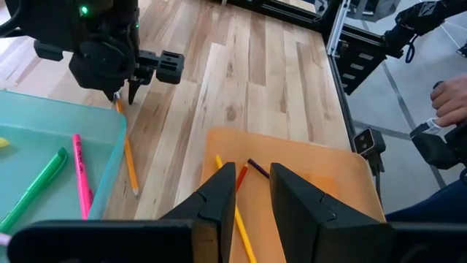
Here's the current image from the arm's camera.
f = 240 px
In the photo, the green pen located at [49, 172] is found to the left of the gripper.
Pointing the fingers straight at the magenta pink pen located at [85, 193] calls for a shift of 0.194 m to the left and 0.110 m down.
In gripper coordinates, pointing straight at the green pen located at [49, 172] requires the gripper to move down.
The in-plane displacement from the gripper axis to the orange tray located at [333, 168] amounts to 0.153 m to the right and 0.134 m down.
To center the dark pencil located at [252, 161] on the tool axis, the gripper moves 0.016 m to the right and 0.115 m down.
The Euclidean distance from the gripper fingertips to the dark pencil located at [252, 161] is 0.268 m.
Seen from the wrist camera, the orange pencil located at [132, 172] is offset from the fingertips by 0.150 m to the left.
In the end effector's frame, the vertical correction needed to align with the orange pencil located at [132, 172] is 0.104 m down.
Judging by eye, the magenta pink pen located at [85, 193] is 0.285 m from the camera.
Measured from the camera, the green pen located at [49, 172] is 0.289 m away.
